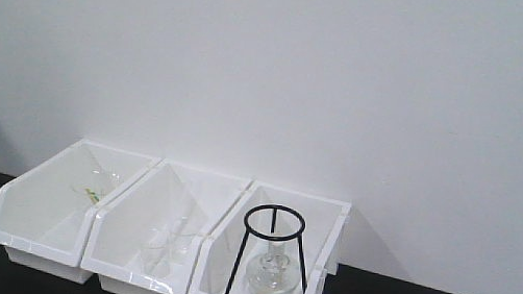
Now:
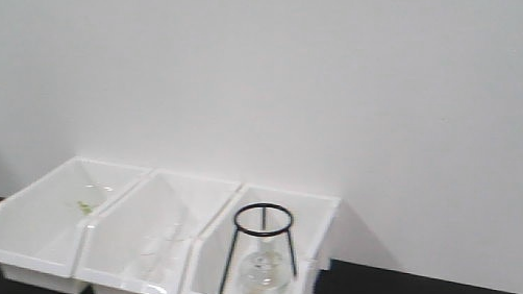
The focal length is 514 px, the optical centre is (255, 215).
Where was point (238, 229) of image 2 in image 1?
[248, 231]
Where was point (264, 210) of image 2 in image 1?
[274, 211]
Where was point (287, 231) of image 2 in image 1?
[298, 237]
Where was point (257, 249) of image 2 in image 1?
[266, 251]
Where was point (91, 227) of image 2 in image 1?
[98, 217]
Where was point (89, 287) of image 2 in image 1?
[94, 276]
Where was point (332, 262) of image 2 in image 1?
[339, 266]
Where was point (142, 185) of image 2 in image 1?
[153, 176]
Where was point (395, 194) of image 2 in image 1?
[409, 204]
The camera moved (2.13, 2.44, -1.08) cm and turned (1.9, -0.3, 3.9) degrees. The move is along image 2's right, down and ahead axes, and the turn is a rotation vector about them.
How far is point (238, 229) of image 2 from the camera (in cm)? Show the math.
In image 1: (248, 231)
Lens distortion: small
Corrected for the turn = (248, 231) rotated by (-1.9, 0.3, -3.9) degrees = (252, 248)
Parallax in y = 248 − 229 = 19 px
Pixels from centre = 248 − 215 = 33 px
Depth = (focal length × move down − pixels from centre × move ahead) / parallax = (514 × 2.44 − 33 × (-1.08)) / 19 = (1254.16 − (-35.64)) / 19 = 1289.8 / 19 = 67.9 cm
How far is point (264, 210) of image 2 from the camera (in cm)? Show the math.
In image 1: (274, 211)
Lens distortion: small
Corrected for the turn = (274, 211) rotated by (-1.9, 0.3, -3.9) degrees = (277, 227)
Parallax in y = 227 − 210 = 17 px
Pixels from centre = 227 − 215 = 12 px
Depth = (focal length × move down − pixels from centre × move ahead) / parallax = (514 × 2.44 − 12 × (-1.08)) / 17 = (1254.16 − (-12.96)) / 17 = 1267.12 / 17 = 74.5 cm
